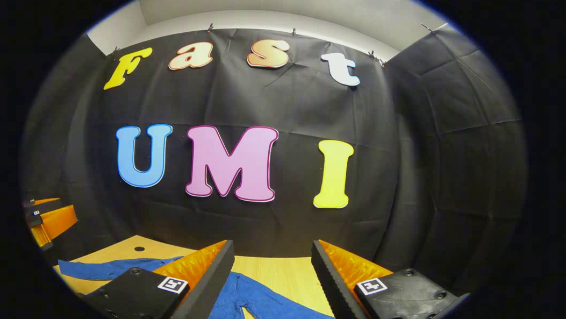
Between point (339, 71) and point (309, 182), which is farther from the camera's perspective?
point (339, 71)

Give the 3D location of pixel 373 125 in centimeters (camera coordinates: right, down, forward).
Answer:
(44.8, -19.7, 75.9)

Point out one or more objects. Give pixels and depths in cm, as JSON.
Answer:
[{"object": "table", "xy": [287, 277], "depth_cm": 48.9}]

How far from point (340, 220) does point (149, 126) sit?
98.5cm

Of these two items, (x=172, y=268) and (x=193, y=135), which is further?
(x=193, y=135)

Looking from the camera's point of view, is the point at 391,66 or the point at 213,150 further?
the point at 391,66

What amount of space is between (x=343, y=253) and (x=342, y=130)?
0.694 m

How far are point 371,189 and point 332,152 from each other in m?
0.272

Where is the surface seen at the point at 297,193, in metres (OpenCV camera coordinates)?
(0.058, 0.151, 0.657)

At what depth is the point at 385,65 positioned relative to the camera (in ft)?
2.861

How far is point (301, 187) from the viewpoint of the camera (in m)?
0.662

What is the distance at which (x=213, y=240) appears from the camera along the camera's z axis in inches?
24.55

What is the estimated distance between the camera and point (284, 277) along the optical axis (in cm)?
48.5

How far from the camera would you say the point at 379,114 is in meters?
0.778

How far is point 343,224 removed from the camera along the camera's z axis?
26.74 inches

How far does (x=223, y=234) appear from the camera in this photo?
2.050 feet

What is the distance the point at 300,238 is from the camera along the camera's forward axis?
65.9 cm

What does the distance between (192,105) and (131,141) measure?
0.351 meters
